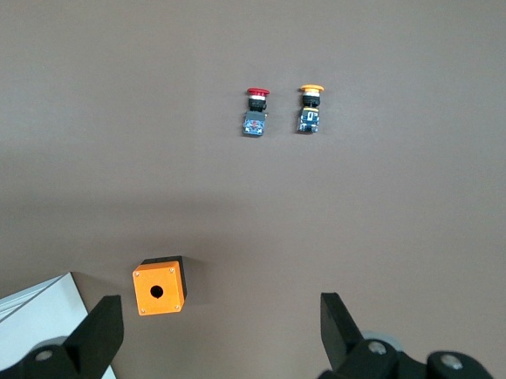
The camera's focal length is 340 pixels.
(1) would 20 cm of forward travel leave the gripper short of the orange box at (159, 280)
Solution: yes
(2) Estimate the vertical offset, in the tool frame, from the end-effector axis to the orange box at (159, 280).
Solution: down: 15.5 cm
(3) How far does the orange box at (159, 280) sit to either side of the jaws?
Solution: left: 12.5 cm
